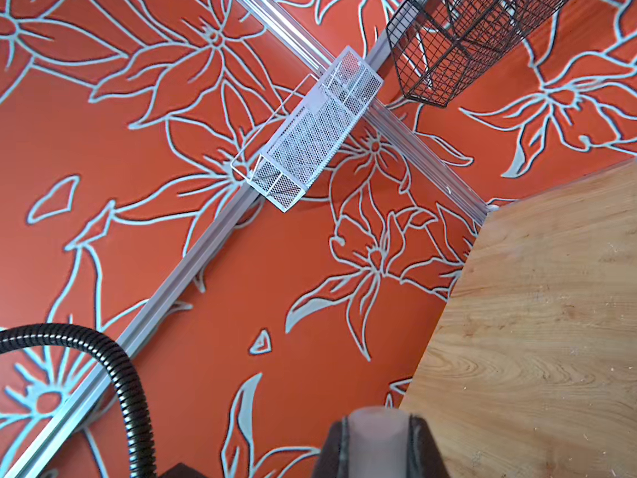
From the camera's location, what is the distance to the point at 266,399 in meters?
0.653

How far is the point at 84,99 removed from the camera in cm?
65.7

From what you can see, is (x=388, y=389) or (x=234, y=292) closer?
(x=234, y=292)

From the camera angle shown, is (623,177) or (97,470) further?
(97,470)

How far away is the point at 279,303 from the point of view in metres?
0.684

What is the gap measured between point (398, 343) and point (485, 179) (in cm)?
37.0

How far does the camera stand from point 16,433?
22.42 inches

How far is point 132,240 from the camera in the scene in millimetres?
642

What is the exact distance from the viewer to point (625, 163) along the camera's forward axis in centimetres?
50.1

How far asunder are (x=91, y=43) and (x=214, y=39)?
0.191 meters

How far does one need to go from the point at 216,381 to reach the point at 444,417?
35.7 centimetres

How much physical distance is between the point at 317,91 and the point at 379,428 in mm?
569

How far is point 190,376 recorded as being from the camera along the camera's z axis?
62.9 centimetres

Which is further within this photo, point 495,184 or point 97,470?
point 495,184

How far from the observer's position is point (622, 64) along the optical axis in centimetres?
43.3

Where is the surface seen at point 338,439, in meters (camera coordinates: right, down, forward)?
(0.005, 0.042, 0.085)

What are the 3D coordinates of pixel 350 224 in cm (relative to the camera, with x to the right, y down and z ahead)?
(6.9, -2.8, 74.8)

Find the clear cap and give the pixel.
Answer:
[373, 457]
